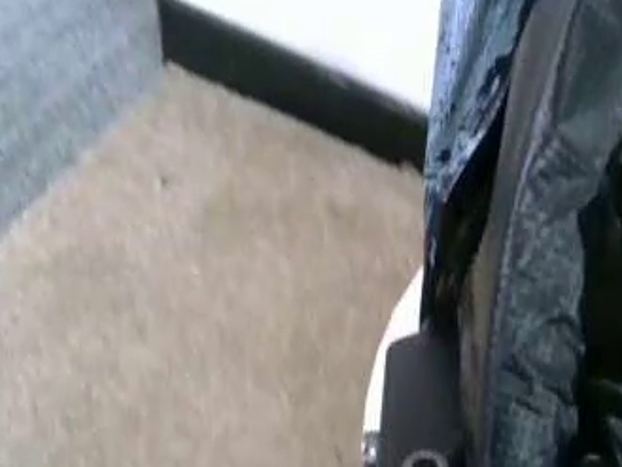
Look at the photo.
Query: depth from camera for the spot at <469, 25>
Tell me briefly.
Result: Seen from the camera, the spot at <469, 25> lies at a depth of 12.1 cm.
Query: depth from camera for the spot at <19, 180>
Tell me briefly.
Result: Seen from the camera, the spot at <19, 180> lies at a depth of 57.0 cm.
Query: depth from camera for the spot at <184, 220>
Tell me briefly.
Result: Seen from the camera, the spot at <184, 220> lies at a depth of 54.8 cm.
